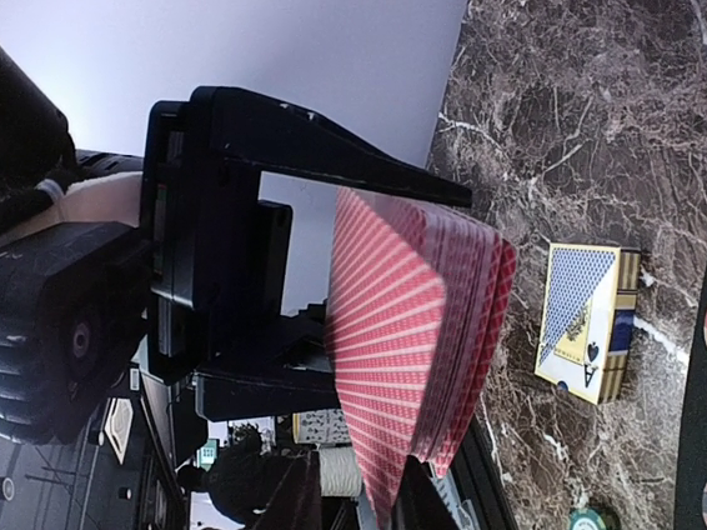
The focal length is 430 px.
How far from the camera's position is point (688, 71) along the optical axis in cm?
16.3

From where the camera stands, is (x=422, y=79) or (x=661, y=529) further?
(x=422, y=79)

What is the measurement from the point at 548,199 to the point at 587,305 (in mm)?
101

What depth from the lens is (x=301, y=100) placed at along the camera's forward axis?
0.510 m

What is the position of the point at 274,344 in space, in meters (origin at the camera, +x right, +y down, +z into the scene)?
(-0.031, 0.031, 0.163)

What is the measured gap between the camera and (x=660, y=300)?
7.49 inches

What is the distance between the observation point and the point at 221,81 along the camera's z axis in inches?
18.93

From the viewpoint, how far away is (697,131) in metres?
0.163

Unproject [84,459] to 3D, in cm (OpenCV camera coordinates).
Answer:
(-306.0, 222.6, 386.9)

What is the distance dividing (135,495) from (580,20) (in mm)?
5839

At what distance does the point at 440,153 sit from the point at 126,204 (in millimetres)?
432

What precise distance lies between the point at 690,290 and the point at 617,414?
8.7 centimetres

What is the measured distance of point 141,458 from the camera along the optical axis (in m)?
4.855

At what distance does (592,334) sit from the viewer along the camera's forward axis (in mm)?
219

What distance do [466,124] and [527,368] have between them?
0.864 ft

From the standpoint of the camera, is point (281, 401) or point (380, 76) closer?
point (281, 401)

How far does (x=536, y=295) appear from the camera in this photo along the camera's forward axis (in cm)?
30.6

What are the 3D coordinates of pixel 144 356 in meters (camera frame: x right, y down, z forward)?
(-0.076, 0.034, 0.141)

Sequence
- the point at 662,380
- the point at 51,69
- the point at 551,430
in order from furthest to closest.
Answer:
1. the point at 51,69
2. the point at 551,430
3. the point at 662,380

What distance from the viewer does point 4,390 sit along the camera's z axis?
0.052 m

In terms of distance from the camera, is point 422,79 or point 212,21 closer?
point 212,21

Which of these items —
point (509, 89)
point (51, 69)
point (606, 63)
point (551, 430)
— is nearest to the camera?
point (606, 63)

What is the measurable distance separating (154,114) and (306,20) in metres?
0.412
